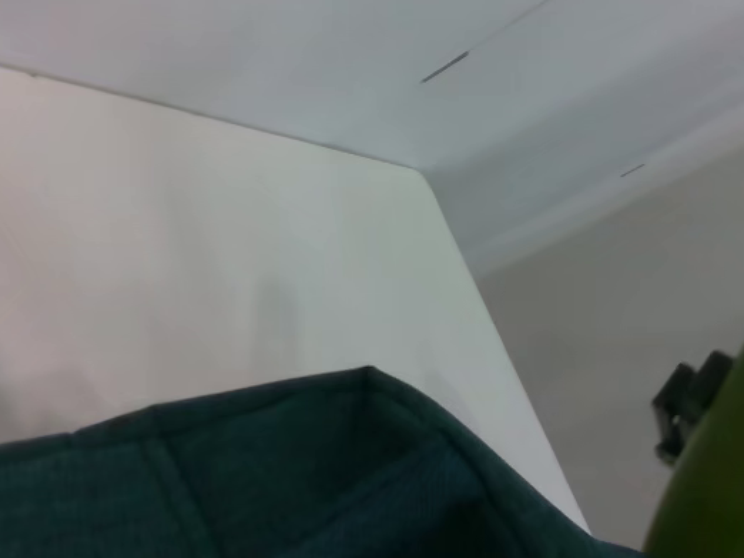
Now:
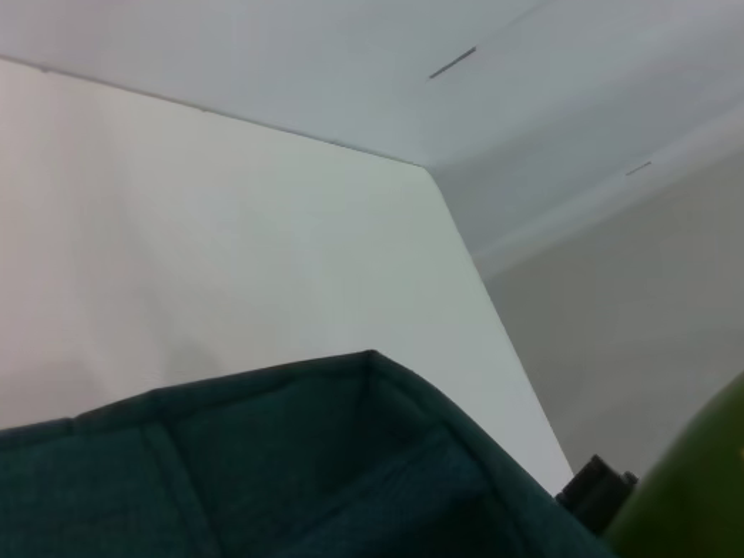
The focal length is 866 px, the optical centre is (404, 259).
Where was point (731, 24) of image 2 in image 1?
[723, 28]
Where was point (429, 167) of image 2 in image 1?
[423, 170]
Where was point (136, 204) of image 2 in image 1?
[129, 211]
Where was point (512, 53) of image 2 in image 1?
[505, 57]
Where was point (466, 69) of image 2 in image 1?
[459, 73]
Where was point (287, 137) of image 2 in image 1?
[280, 141]
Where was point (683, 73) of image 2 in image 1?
[675, 76]
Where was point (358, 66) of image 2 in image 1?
[351, 71]
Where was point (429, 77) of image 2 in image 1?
[422, 82]
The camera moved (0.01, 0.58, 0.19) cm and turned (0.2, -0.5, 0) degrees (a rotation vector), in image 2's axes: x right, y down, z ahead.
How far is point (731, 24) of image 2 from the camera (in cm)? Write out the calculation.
Match in image 1: (723, 28)
Lens distortion: small
With the camera's turn undone = (723, 28) rotated by (-0.2, 0.5, 0) degrees = (731, 30)
Shift in y = 30 - 24 = 6 px, too small to triangulate
Estimated depth ≈ 85.3 cm
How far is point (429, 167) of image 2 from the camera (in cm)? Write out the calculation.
Match in image 1: (423, 170)
Lens distortion: small
With the camera's turn undone = (423, 170) rotated by (-0.2, 0.5, 0) degrees = (431, 173)
Shift in y = 173 - 167 = 6 px, too small to triangulate
Estimated depth ≈ 92.0 cm
